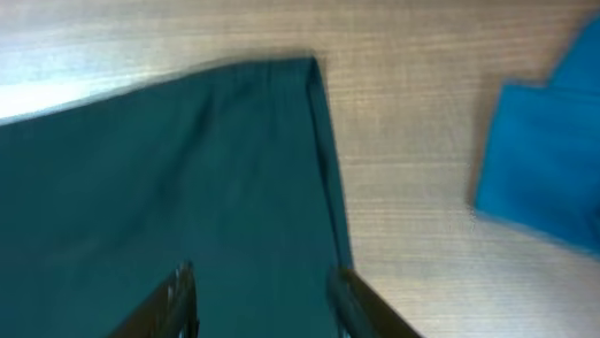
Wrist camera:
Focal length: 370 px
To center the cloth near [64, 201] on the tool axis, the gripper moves 0.142 m left and 0.071 m down.
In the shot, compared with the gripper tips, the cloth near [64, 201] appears higher.
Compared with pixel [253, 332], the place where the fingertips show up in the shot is higher.
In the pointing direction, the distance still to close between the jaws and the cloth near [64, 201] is 0.143 m.
